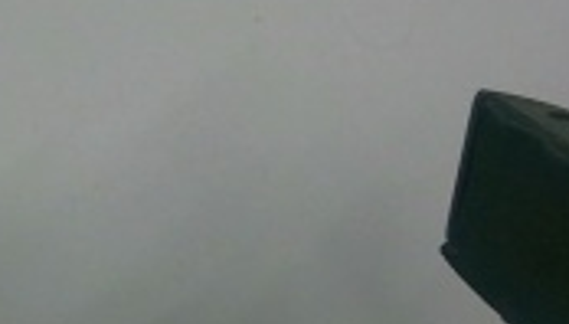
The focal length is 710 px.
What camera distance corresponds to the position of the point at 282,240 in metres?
0.146

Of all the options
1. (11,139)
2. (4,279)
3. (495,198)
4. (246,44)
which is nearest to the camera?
(495,198)

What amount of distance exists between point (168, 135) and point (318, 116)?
0.112 feet

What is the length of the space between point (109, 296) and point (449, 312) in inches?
2.50

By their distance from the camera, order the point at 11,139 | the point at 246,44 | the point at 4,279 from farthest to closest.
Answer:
the point at 246,44
the point at 11,139
the point at 4,279

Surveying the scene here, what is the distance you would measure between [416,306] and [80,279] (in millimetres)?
64

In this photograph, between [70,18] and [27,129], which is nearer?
[27,129]

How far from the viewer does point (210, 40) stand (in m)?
0.177

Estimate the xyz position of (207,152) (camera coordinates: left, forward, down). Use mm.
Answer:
(17, 157, -2)

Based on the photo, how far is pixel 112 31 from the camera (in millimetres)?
177

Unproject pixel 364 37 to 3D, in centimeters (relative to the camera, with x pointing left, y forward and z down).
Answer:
(-1.8, 18.1, -3.0)

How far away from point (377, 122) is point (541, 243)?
0.075 meters

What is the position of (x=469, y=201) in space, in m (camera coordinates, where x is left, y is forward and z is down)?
(-0.024, 0.104, 0.005)

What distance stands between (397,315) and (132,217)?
0.179 feet

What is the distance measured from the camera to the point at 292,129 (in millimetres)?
162

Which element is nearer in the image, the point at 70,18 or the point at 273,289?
the point at 273,289

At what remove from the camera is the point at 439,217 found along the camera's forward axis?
0.153 m

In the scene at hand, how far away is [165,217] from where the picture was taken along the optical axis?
0.478 feet

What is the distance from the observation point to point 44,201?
145 mm

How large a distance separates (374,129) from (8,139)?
0.082 metres

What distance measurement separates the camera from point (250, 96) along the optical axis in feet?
0.547

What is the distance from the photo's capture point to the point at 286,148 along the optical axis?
0.159m
